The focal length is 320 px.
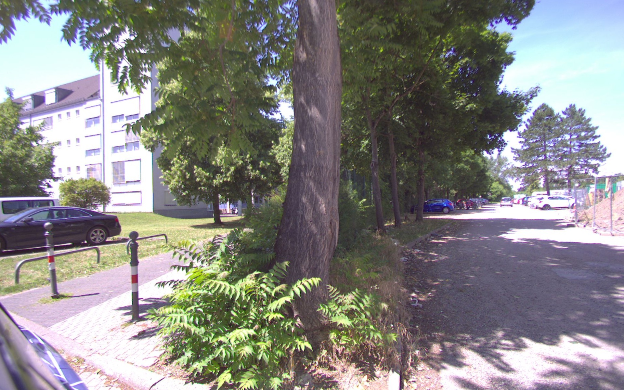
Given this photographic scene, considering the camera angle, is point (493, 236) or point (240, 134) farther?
point (493, 236)

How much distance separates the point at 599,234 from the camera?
1097 centimetres

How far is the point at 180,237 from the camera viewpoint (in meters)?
12.4

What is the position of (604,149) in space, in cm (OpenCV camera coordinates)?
(4506, -664, 4917)

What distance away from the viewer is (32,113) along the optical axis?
132 ft

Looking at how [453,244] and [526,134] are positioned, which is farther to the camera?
[526,134]

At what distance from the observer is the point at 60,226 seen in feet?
33.4

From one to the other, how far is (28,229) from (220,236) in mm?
6335

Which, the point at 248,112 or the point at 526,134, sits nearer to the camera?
the point at 248,112

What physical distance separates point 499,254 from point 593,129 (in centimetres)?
6232

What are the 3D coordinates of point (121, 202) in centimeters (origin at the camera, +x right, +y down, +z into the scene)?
(-1885, 86, 3284)

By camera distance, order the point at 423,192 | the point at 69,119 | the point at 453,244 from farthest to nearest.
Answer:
the point at 69,119
the point at 423,192
the point at 453,244

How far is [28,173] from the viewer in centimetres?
2029

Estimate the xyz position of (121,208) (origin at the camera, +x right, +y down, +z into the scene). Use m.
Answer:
(-18.89, 1.45, 32.95)

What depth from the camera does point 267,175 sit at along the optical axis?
1847cm

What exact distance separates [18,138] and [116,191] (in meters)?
13.4

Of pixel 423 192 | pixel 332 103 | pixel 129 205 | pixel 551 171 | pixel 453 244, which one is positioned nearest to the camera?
pixel 332 103

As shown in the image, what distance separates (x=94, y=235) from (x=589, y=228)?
18734mm

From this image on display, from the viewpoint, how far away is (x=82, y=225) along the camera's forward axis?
1074 cm

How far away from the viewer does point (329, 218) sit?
2.79 m

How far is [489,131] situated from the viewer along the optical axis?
1621 centimetres

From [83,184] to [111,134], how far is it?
7.39 meters

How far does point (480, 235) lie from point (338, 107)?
11.0 meters
